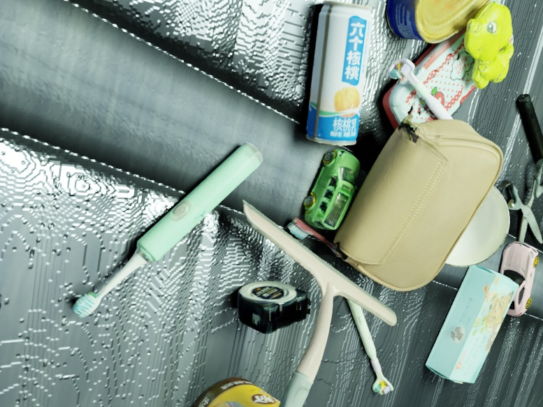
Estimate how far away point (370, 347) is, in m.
0.839
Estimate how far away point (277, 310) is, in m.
0.661
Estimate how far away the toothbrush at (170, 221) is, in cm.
59.5
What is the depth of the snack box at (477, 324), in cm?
96.9
